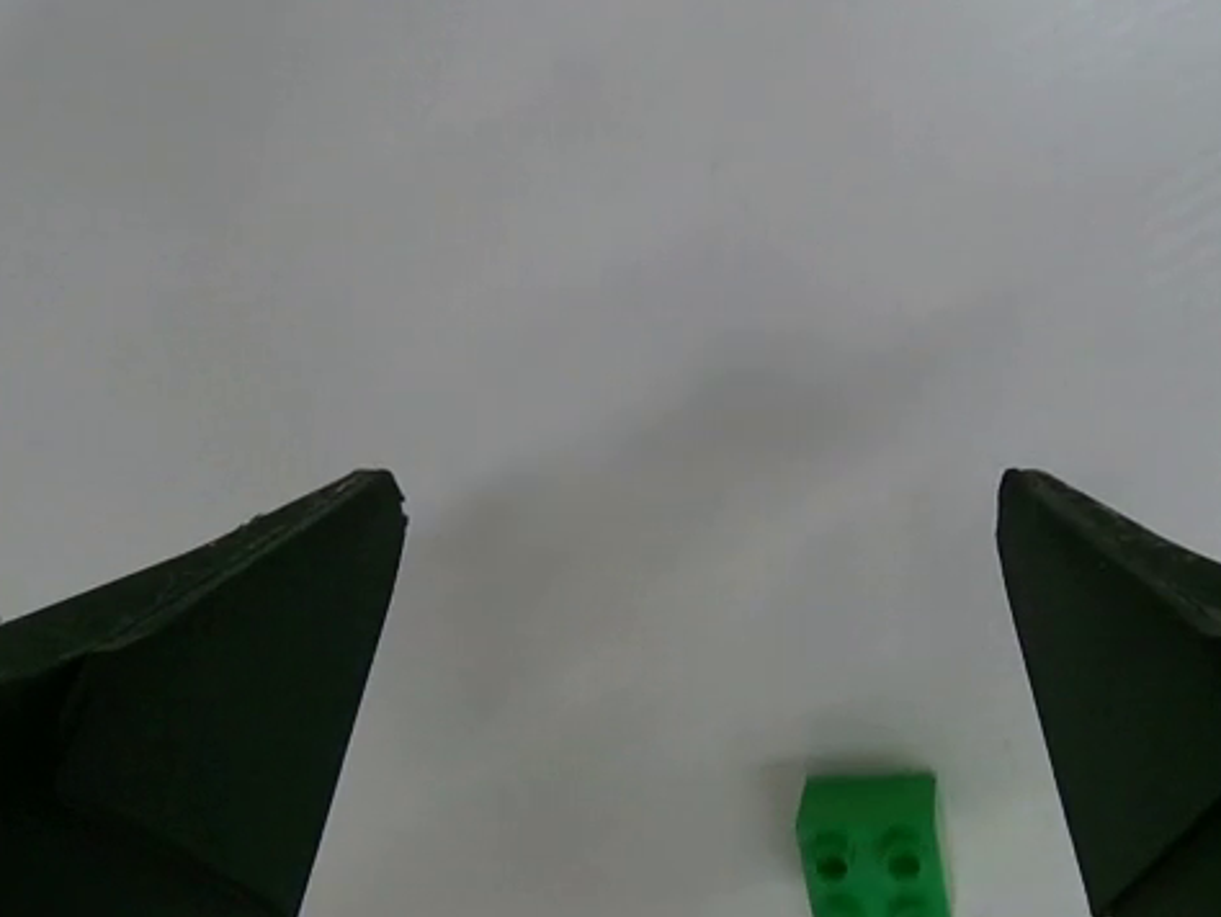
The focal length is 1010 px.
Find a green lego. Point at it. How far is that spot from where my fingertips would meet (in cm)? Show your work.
Where the fingertips would meet: at (691, 492), depth ~ 14.9 cm
Green lego: at (874, 877), depth ~ 22.1 cm
Ahead = object depth - fingertip depth = 22.1 - 14.9 = 7.2 cm
Right of the fingertips ~ 3.7 cm
Down from the fingertips ~ 9.3 cm
Distance = sqrt(ahead**2 + right**2 + down**2) = sqrt(7.2**2 + 3.7**2 + 9.3**2) = 12.3 cm
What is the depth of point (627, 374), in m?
0.229
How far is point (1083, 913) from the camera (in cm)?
23.5
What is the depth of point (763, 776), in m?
0.245
